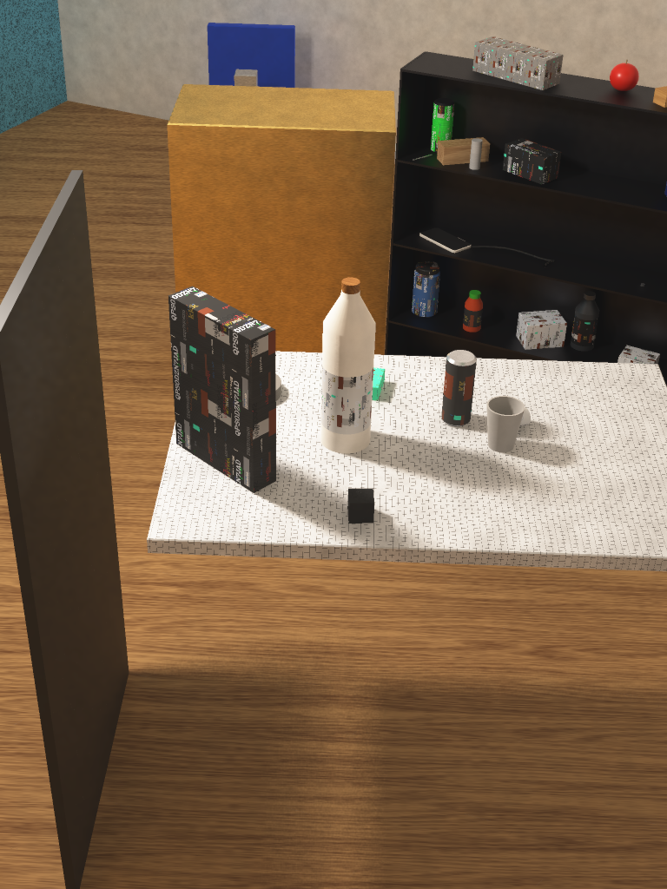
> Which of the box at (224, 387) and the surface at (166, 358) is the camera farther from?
The surface at (166, 358).
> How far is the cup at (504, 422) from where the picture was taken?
Roughly 7.1 ft.
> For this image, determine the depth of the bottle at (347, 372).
Roughly 6.9 ft.
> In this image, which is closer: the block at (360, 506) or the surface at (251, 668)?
The block at (360, 506).
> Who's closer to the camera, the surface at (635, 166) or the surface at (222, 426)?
The surface at (222, 426).
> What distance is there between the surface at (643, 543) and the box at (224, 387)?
Roughly 2.3 ft.
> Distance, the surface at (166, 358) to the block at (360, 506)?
Roughly 7.7 ft.
